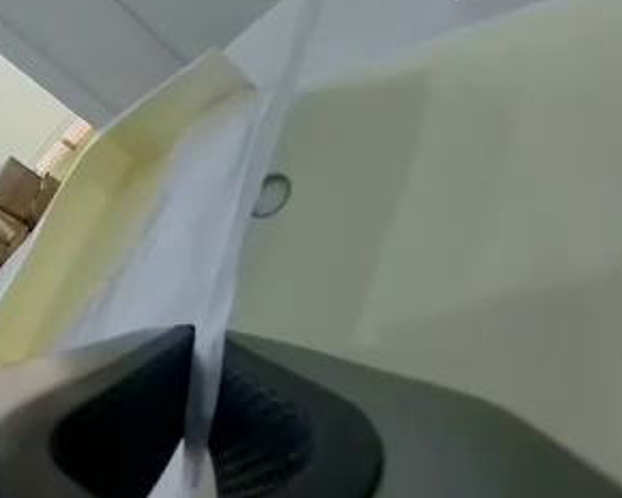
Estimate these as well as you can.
Input: How far apart, point to point, are point [31, 52] and point [142, 65]? Use inches. Just the number.
Output: 14
Input: what's the real distance point [451, 277] to point [335, 114]
Use inches. Just the number.
Output: 5
Input: Let me know the depth of point [380, 325]. Use inches. Just the number.
Output: 5
Input: please estimate depth for point [432, 183]
Use inches. Just the number.
Output: 6
Input: Point [142, 65] is how far from the camera? Use inches. Just the number.
Output: 30
Input: Which is nearer to us in this shot, point [451, 277] or point [335, 114]?
Output: point [451, 277]
Input: Distance of point [485, 48] from the lens? Use inches. Just the number.
Output: 6
